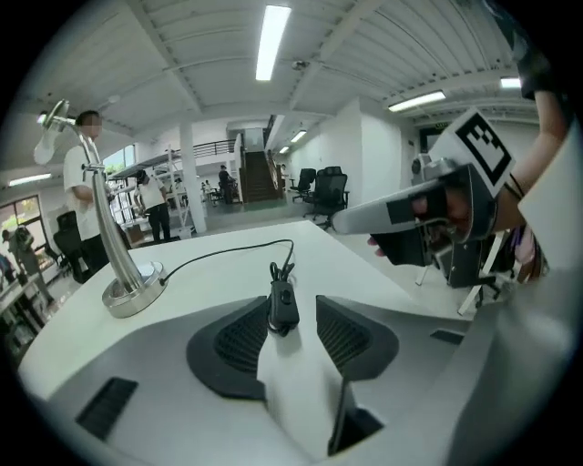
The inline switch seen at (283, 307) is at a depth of 135 millimetres.
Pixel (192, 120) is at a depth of 2104 millimetres.
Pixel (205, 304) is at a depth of 170 millimetres.
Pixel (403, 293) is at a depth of 161 millimetres.
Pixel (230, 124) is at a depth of 5424 millimetres.
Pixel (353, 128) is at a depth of 2489 millimetres.
